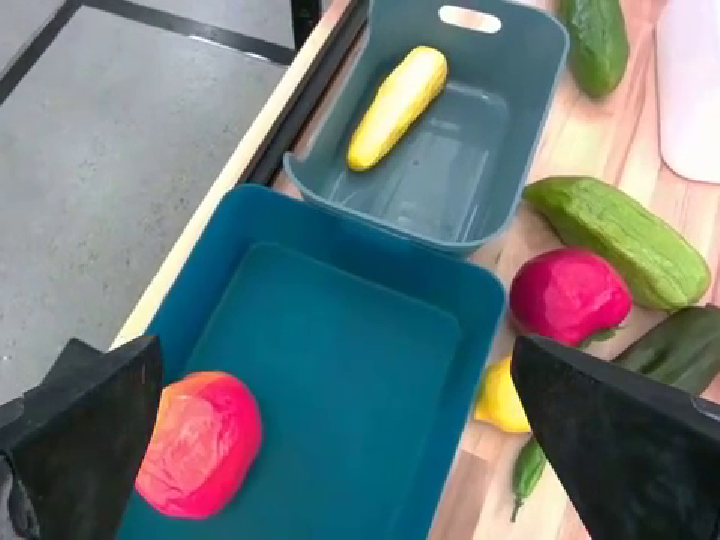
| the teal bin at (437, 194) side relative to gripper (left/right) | Right. |
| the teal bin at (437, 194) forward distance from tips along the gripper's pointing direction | 0.28 m. |
